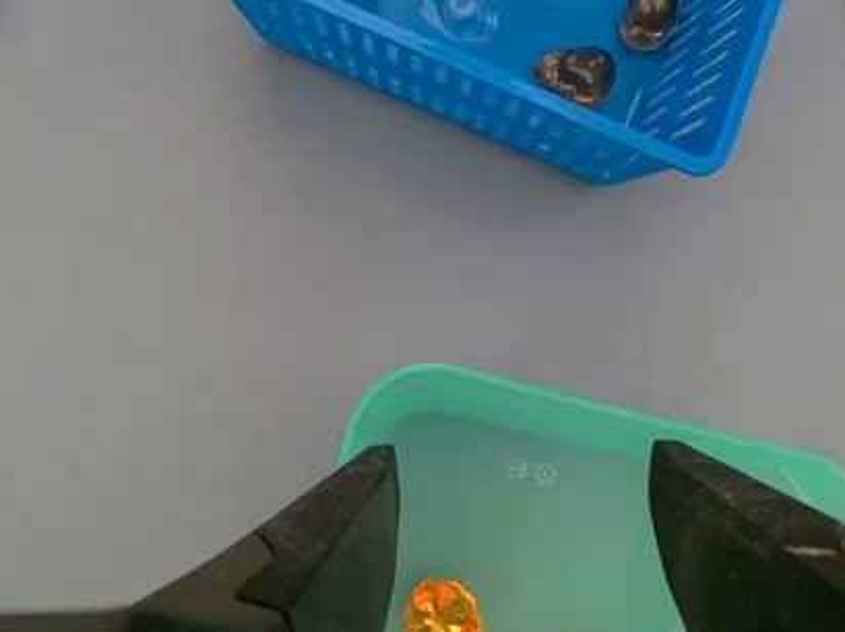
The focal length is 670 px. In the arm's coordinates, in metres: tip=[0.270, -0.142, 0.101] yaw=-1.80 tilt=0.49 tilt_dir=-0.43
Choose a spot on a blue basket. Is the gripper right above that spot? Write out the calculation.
Blue basket: at (445, 52)
Going straight down, the gripper lands at: (457, 473)
Offset right in the image ≈ -0.010 m
Offset up in the image ≈ 0.103 m
Image right, in the arm's axes = (cos(yaw), sin(yaw)) = (cos(-1.80), sin(-1.80)) = (-0.227, -0.974)
Image up, in the arm's axes = (-sin(yaw), cos(yaw)) = (0.974, -0.227)
Move = offset right × image right + offset up × image up = -0.010 × (-0.227, -0.974) + 0.103 × (0.974, -0.227) = (0.103, -0.014) m
New position = tip + move = (0.270, -0.142) + (0.103, -0.014) = (0.373, -0.156) m
Distance to move = √(0.103² + (-0.014)²) = 0.104 m
Lined up (within 0.02 m)? 0.104 ≥ 0.02, so no
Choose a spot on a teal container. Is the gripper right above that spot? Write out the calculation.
Teal container: at (523, 457)
Going straight down, the gripper lands at: (457, 473)
Offset right in the image ≈ 0.021 m
Offset up in the image ≈ 0.005 m
Image right, in the arm's axes = (cos(yaw), sin(yaw)) = (cos(-1.80), sin(-1.80)) = (-0.227, -0.974)
Image up, in the arm's axes = (-sin(yaw), cos(yaw)) = (0.974, -0.227)
Move = offset right × image right + offset up × image up = 0.021 × (-0.227, -0.974) + 0.005 × (0.974, -0.227) = (0.000, -0.022) m
New position = tip + move = (0.270, -0.142) + (0.000, -0.022) = (0.270, -0.164) m
Distance to move = √(0.000² + (-0.022)²) = 0.022 m
Lined up (within 0.02 m)? 0.022 ≥ 0.02, so no
